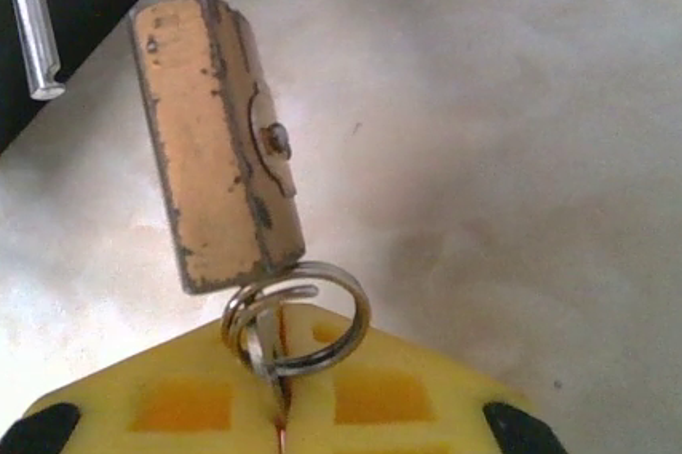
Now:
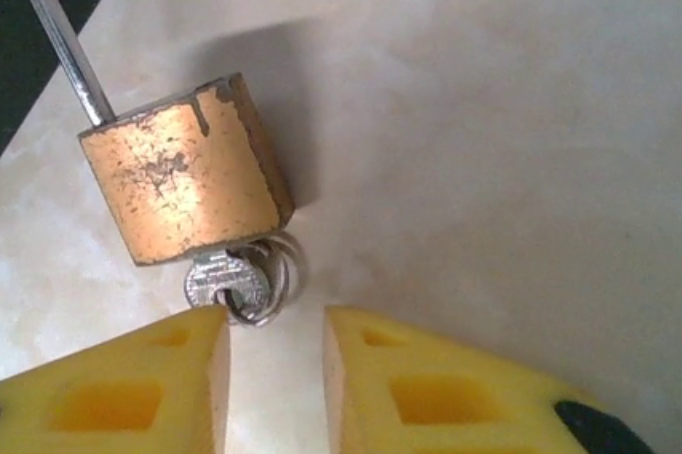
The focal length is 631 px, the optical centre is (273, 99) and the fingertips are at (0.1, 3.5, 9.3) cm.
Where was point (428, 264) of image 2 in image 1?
[549, 236]
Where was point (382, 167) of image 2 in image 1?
[502, 133]
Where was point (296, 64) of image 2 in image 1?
[412, 20]
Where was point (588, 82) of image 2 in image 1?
out of view
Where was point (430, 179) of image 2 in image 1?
[558, 150]
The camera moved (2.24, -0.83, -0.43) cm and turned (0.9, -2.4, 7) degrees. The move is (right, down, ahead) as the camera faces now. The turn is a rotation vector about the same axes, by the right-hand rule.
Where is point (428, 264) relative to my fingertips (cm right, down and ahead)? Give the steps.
In image 1: (549, 236)
Lens distortion: small
With the camera's turn undone = (549, 236) rotated by (-0.9, 2.4, -7) degrees = (598, 212)
Parallax in x = 598 − 428 = 170 px
Pixels from centre = 598 − 273 = 325 px
Depth = (focal length × move right − pixels from centre × move ahead) / parallax = (631 × 2.24 − 325 × (-0.43)) / 170 = (1413.44 − (-139.75)) / 170 = 1553.19 / 170 = 9.1 cm
Right of the camera = (x − centre x) × depth / focal length = (428 − 273) × 9.1 / 631 = 2.2 cm
Down from the camera = (y − centre y) × depth / focal length = (264 − 99) × 9.1 / 631 = 2.4 cm
From the fingertips = (right, down, depth) − fingertips = (2.2, 2.4, 9.1) − (0.1, 3.5, 9.3) = (2.1, -1.1, -0.2) cm
Is that point where the fingertips would close? maybe
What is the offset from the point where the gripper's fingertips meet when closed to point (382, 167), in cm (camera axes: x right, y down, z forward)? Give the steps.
In image 1: (502, 133)
Lens distortion: small
With the camera's turn undone = (502, 133) rotated by (-0.9, 2.4, -7) degrees = (536, 113)
Parallax in x = 536 − 382 = 154 px
Pixels from centre = 536 − 273 = 263 px
Depth = (focal length × move right − pixels from centre × move ahead) / parallax = (631 × 2.24 − 263 × (-0.43)) / 154 = (1413.44 − (-113.09)) / 154 = 1526.53 / 154 = 9.9 cm
Right of the camera = (x − centre x) × depth / focal length = (382 − 273) × 9.9 / 631 = 1.7 cm
Down from the camera = (y − centre y) × depth / focal length = (167 − 99) × 9.9 / 631 = 1.1 cm
From the fingertips = (right, down, depth) − fingertips = (1.7, 1.1, 9.9) − (0.1, 3.5, 9.3) = (1.6, -2.4, 0.6) cm
Is that point where the fingertips would close? no
